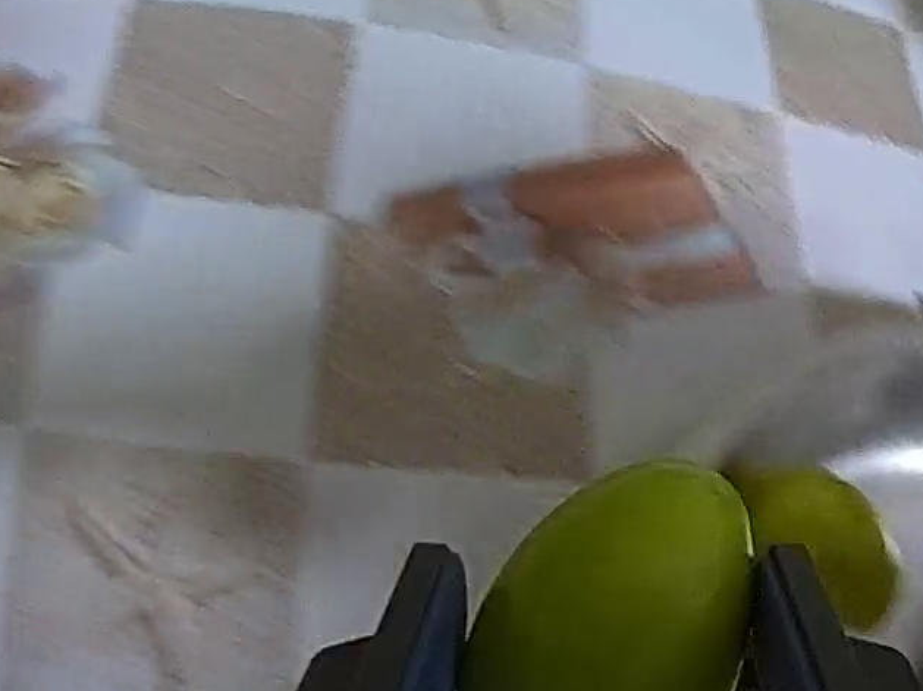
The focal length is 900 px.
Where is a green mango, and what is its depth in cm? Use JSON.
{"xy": [606, 652], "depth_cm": 10.8}
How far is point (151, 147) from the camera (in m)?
0.206
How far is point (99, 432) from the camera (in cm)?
17.7
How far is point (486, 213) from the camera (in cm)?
23.1
